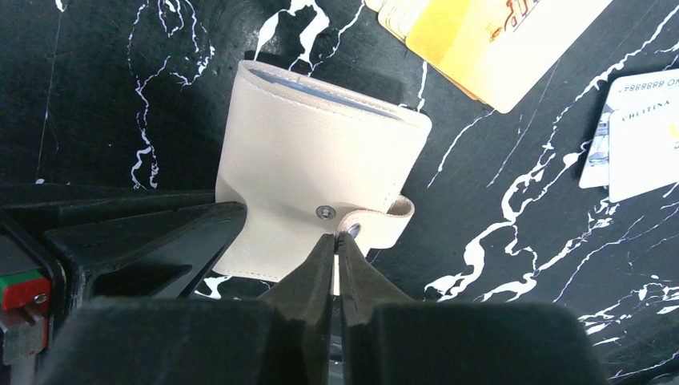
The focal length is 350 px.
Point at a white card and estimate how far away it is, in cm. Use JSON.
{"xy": [642, 126], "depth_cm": 14.9}
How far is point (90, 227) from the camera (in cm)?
10.2
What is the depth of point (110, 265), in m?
0.09
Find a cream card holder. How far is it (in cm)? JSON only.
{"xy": [323, 144], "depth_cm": 13.6}
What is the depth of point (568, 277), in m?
0.21
